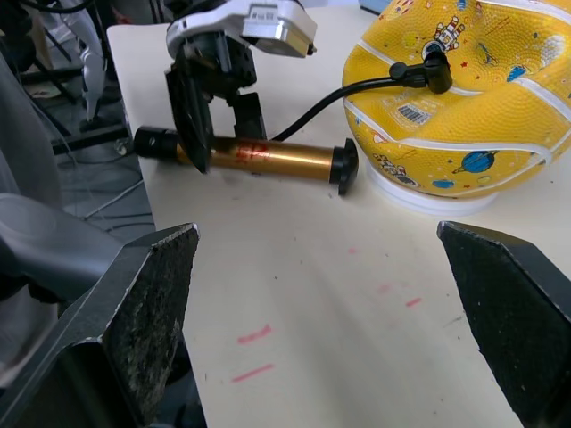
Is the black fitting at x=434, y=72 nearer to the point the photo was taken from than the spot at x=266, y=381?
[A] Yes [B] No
B
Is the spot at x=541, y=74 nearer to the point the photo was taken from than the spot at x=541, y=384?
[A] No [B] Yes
A
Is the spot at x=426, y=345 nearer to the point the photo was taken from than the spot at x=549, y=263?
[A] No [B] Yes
A
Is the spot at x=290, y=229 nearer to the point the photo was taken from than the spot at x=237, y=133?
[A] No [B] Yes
B
